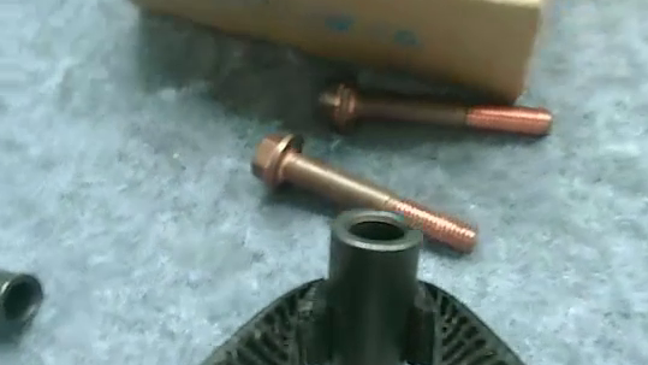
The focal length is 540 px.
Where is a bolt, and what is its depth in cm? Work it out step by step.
Position in the image: (343, 104)
Edge pixels: (318, 104), (547, 131)
Span in the image = sqrt((547 - 318)^2 + (131 - 104)^2) = 231 px
Real span: about 7.5 cm
Distance = focal length * real span / span in the image = 540 * 7.5 / 231 = 17.5 cm
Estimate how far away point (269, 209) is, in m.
0.181
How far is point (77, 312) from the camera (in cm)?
17.8
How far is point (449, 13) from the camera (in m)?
0.147
